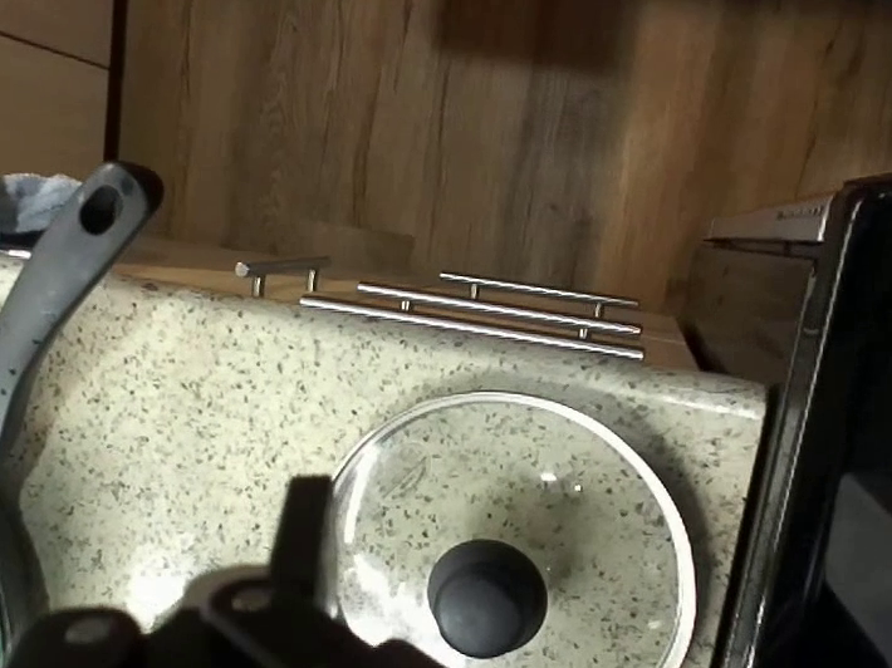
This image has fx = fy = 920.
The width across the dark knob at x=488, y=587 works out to 5 cm.
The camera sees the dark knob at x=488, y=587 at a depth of 41 cm.
